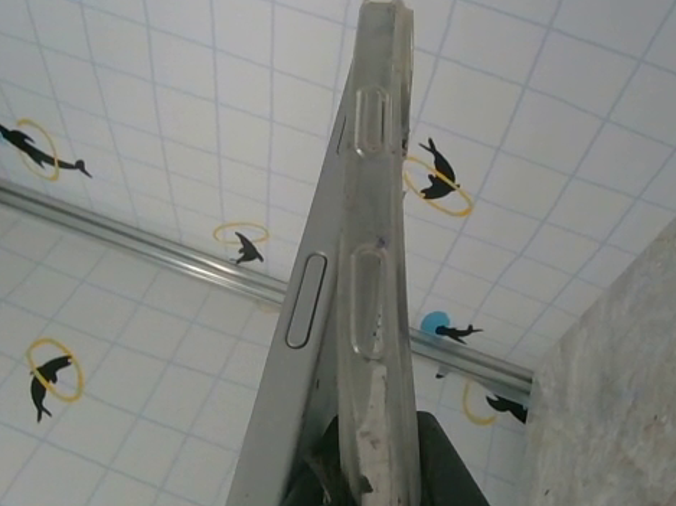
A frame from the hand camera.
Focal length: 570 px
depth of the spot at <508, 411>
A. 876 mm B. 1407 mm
A
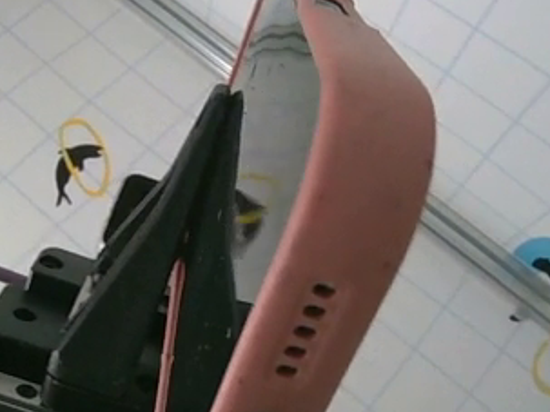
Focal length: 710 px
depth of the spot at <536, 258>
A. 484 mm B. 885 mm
B
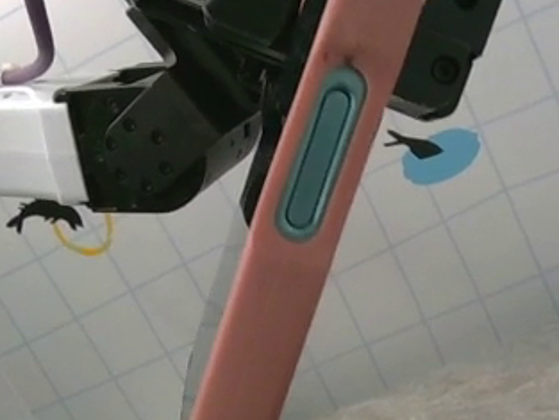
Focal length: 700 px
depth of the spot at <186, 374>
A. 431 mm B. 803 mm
B
